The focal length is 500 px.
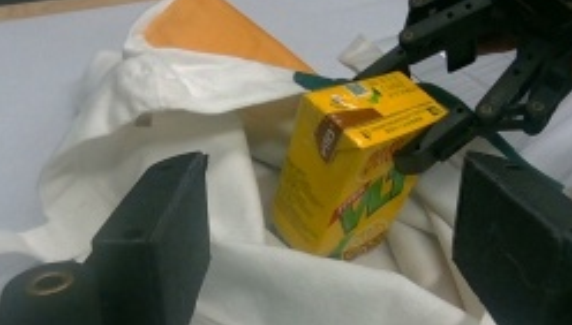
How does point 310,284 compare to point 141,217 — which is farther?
point 310,284

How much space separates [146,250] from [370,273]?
13.3 cm

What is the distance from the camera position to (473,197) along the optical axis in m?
0.10

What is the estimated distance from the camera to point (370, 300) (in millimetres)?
189

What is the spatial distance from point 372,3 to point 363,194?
1.414 feet

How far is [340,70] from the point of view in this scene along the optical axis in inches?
18.66

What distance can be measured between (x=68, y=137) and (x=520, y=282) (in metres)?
0.22

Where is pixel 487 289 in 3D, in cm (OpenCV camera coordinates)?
(4.0, 2.5, 9.6)

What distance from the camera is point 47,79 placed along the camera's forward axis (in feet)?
1.20

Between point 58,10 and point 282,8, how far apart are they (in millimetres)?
218

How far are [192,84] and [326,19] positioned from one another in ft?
1.07

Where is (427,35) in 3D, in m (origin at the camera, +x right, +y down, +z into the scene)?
(0.073, -0.065, 0.260)

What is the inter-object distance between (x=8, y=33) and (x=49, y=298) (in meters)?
0.39

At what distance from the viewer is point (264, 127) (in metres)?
0.31

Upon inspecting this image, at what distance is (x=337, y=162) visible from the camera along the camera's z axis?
0.23 m

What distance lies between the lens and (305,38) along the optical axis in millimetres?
507

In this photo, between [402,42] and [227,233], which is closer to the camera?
[227,233]

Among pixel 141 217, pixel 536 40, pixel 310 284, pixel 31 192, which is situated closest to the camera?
pixel 141 217

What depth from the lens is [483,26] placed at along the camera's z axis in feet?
0.86

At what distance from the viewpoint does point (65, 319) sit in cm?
6.5

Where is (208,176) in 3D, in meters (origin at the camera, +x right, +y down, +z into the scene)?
(-0.038, 0.007, 0.248)

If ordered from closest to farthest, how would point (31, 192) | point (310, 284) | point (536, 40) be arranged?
point (310, 284), point (536, 40), point (31, 192)

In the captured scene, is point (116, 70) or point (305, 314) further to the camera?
point (116, 70)
